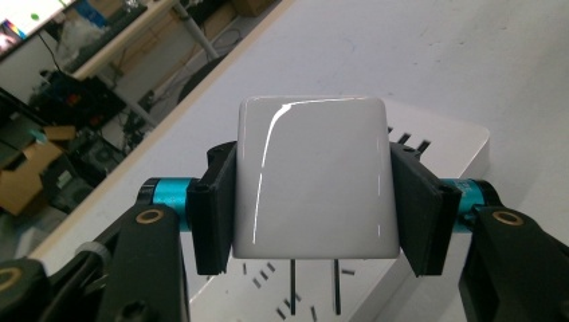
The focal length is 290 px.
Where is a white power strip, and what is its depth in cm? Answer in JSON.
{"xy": [243, 295], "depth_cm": 17.8}
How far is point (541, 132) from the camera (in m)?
0.186
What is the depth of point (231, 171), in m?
0.077
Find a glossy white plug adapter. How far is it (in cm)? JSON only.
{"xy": [314, 201], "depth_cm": 7.4}
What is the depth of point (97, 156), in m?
1.455
